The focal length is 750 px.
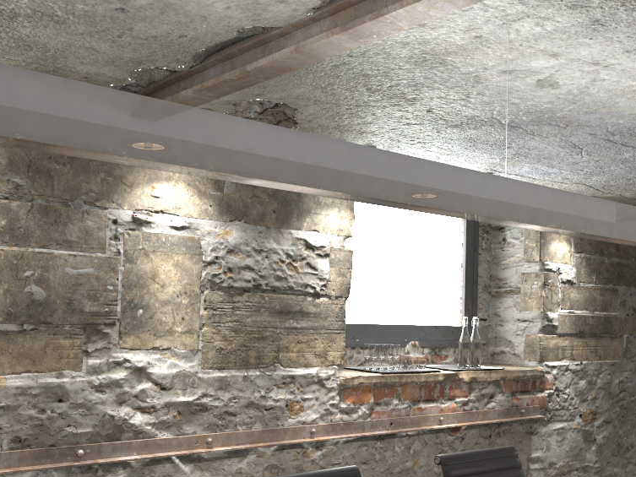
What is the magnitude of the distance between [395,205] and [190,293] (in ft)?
5.04

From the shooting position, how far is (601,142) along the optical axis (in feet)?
10.9

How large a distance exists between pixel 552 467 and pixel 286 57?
3595 millimetres

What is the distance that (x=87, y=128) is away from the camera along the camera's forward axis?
1.24 metres

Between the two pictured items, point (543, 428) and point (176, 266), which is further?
point (543, 428)

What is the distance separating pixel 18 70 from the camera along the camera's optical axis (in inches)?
45.9

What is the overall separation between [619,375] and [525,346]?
975 mm

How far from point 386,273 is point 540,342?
1116 millimetres

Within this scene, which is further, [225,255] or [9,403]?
[225,255]

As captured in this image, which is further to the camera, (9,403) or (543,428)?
(543,428)

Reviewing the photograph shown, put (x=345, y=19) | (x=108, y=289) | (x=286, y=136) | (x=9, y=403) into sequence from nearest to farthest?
(x=286, y=136) → (x=345, y=19) → (x=9, y=403) → (x=108, y=289)

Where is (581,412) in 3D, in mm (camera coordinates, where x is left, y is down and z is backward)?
(-1720, 1138, -4926)

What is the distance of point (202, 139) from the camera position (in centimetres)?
138

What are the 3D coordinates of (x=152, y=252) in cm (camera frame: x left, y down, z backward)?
(67, 5, -299)

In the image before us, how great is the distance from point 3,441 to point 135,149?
1.73 meters

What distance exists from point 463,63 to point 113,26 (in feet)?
3.44

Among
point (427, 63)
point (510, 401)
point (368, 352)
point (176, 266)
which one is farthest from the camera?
point (510, 401)

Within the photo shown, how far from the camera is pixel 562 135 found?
3.22 meters

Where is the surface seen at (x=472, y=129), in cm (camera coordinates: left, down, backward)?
(-64, -45, -315)

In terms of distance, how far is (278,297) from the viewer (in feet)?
11.1

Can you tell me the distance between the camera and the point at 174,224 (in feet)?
10.0

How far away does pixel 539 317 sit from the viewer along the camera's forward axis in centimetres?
473

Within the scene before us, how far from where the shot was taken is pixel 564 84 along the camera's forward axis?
99.5 inches
